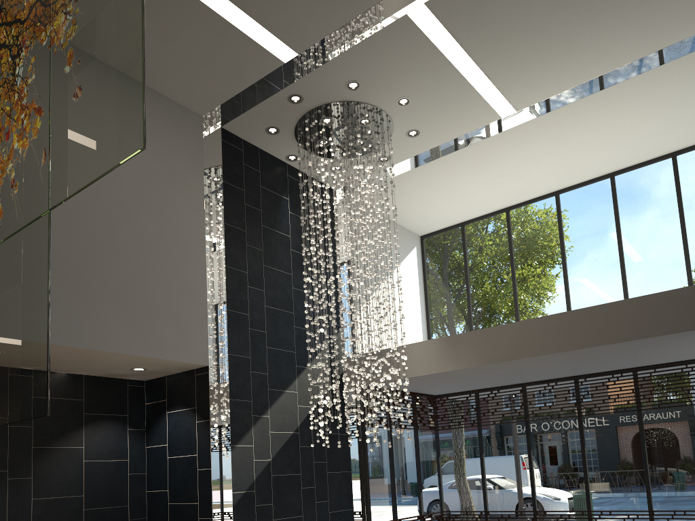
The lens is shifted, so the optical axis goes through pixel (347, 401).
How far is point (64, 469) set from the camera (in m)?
6.69

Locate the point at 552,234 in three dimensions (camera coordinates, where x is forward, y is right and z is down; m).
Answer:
(9.79, 3.43, -2.79)

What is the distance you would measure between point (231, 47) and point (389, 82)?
6.04 ft

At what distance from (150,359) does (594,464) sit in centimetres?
678

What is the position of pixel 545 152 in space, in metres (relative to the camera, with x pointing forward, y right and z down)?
(8.53, 2.88, -3.63)

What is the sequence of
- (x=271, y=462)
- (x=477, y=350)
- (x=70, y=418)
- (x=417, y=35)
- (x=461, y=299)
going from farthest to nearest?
(x=461, y=299)
(x=477, y=350)
(x=271, y=462)
(x=70, y=418)
(x=417, y=35)

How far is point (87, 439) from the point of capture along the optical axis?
273 inches

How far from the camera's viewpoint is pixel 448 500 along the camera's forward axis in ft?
35.0

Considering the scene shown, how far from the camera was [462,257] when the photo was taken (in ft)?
35.4

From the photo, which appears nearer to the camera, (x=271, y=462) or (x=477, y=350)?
(x=271, y=462)

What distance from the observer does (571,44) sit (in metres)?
6.35

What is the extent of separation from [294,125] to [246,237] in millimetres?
1558

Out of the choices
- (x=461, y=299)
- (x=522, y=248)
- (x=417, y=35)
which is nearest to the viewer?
(x=417, y=35)

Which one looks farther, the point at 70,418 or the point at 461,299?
the point at 461,299

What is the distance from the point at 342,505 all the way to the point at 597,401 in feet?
14.2

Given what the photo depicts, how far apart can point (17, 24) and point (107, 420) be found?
5.86 metres

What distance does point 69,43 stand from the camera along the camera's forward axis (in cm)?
159

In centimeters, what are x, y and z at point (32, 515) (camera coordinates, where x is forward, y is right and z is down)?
(635, -342, 124)

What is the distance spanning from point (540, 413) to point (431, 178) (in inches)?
164

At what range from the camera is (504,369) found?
27.3ft

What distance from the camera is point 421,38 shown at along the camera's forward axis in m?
6.13

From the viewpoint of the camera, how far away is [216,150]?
7366 millimetres

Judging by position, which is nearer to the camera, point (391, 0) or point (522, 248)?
point (391, 0)
